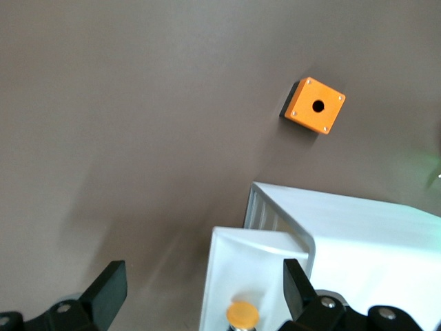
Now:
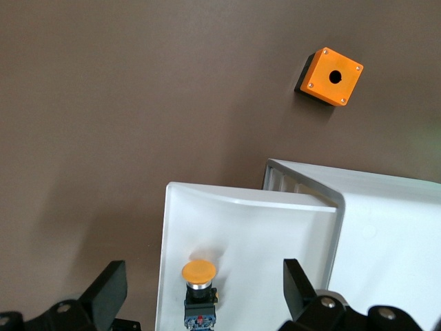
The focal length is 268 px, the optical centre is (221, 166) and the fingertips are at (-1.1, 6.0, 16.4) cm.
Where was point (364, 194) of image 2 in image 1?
[335, 236]
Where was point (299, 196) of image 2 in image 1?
[274, 235]
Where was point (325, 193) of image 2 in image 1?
[299, 233]
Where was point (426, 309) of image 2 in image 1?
out of view
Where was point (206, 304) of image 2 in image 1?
out of view
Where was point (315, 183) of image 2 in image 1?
[291, 220]
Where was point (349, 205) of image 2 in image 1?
[319, 250]
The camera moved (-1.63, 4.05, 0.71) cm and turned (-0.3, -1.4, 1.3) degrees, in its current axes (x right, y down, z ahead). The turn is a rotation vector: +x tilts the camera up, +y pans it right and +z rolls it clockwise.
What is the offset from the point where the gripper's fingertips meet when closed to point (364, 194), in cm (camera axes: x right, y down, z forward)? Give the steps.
Same point in image 1: (335, 236)
Lens distortion: small
With the camera's turn undone = (335, 236) rotated by (0.3, 1.4, -1.3) degrees = (344, 233)
Parallax in y = 233 − 194 = 39 px
Pixels from centre = 233 − 166 = 67 px
Depth = (focal length × move down − pixels from centre × move ahead) ÷ parallax = (268 × 4.05 − 67 × 0.71) ÷ 39 = (1085.4 − 47.57) ÷ 39 = 1037.83 ÷ 39 = 26.6 cm
Right of the camera = (x − centre x) × depth ÷ focal length = (364 − 221) × 26.6 ÷ 268 = 14.2 cm
Down from the camera = (y − centre y) × depth ÷ focal length = (194 − 166) × 26.6 ÷ 268 = 2.8 cm
Offset = (right, down, depth) − fingertips = (14.2, 2.8, 26.6) − (-1.1, 6.0, 16.4) = (15.3, -3.2, 10.2) cm
Between the fingers? no
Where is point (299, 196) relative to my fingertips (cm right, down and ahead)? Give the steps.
Same point in image 1: (274, 235)
Lens distortion: small
With the camera's turn undone = (274, 235) rotated by (0.3, 1.4, -1.3) degrees = (282, 233)
Parallax in y = 233 − 196 = 37 px
Pixels from centre = 233 − 166 = 67 px
Depth = (focal length × move down − pixels from centre × move ahead) ÷ parallax = (268 × 4.05 − 67 × 0.71) ÷ 37 = (1085.4 − 47.57) ÷ 37 = 1037.83 ÷ 37 = 28.0 cm
Right of the camera = (x − centre x) × depth ÷ focal length = (299 − 221) × 28.0 ÷ 268 = 8.1 cm
Down from the camera = (y − centre y) × depth ÷ focal length = (196 − 166) × 28.0 ÷ 268 = 3.1 cm
Offset = (right, down, depth) − fingertips = (8.1, 3.1, 28.0) − (-1.1, 6.0, 16.4) = (9.2, -2.9, 11.6) cm
Between the fingers? no
